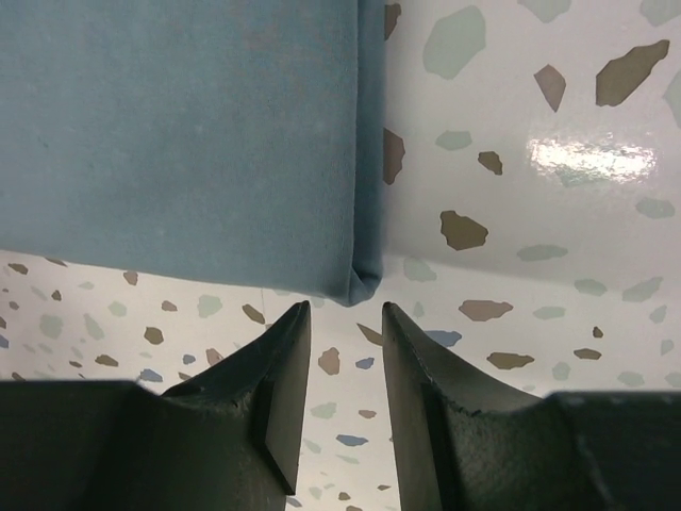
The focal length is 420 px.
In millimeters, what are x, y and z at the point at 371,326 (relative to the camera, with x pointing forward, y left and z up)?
(197, -11, -30)

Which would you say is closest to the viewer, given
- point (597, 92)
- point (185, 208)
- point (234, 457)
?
point (234, 457)

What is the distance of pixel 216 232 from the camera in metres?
0.170

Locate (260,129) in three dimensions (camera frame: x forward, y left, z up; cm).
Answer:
(14.5, 3.1, 4.6)

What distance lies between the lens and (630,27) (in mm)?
113

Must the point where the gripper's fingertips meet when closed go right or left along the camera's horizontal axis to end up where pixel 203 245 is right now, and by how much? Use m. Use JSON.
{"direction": "left", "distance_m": 0.059}

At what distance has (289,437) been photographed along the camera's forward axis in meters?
0.097

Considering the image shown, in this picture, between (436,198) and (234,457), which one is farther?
(436,198)

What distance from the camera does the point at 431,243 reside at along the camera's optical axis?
0.165 metres

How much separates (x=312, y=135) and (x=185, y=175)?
55 millimetres

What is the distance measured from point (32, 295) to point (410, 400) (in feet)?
0.879

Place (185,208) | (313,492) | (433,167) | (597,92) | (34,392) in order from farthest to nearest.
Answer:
(313,492)
(185,208)
(433,167)
(597,92)
(34,392)

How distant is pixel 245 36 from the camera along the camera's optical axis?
13.2 cm

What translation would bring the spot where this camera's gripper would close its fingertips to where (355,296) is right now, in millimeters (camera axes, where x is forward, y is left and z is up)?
(22, -4, 4)

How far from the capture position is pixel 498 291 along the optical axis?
6.67 inches

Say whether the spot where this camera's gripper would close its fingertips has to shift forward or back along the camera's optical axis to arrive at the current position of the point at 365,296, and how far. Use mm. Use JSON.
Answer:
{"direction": "forward", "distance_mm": 25}

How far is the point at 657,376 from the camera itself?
0.566ft

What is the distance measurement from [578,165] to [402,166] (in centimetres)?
5.8

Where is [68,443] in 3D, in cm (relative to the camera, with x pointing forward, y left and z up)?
(3.1, 2.1, -1.4)

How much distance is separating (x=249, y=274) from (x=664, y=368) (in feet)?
0.575

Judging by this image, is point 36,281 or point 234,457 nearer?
point 234,457

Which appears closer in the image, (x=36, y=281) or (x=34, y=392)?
(x=34, y=392)

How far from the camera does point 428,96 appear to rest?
135 mm

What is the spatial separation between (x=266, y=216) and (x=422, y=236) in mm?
61

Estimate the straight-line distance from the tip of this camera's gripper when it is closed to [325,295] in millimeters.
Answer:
21

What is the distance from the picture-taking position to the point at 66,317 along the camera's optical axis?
0.841ft

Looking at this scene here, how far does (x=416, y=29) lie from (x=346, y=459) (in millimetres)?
242
